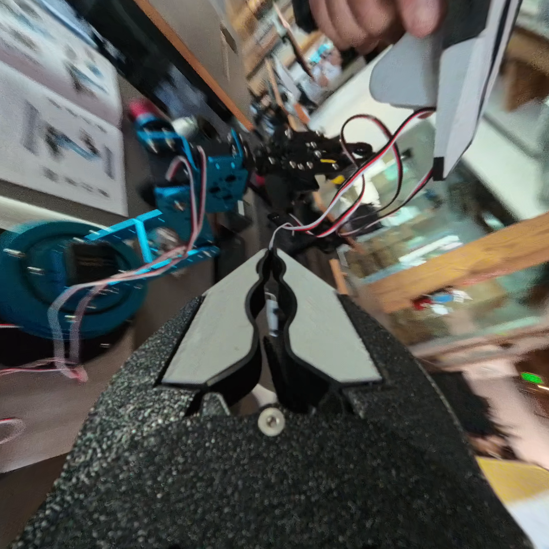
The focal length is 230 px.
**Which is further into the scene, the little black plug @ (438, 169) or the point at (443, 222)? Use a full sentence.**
When the little black plug @ (438, 169) and the point at (443, 222) are compared by camera distance, the farther is the point at (443, 222).

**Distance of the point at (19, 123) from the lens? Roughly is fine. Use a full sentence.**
The distance between the lens and the point at (19, 123) is 32 cm.

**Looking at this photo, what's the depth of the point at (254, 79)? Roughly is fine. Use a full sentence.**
The point at (254, 79) appears at a camera distance of 389 cm.

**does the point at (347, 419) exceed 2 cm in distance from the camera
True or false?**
True

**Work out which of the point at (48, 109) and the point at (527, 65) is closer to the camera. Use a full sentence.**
Between the point at (48, 109) and the point at (527, 65), the lens is nearest to the point at (48, 109).

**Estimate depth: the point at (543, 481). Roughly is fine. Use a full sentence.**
From the viewpoint of this photo, the point at (543, 481) is 68 cm away.

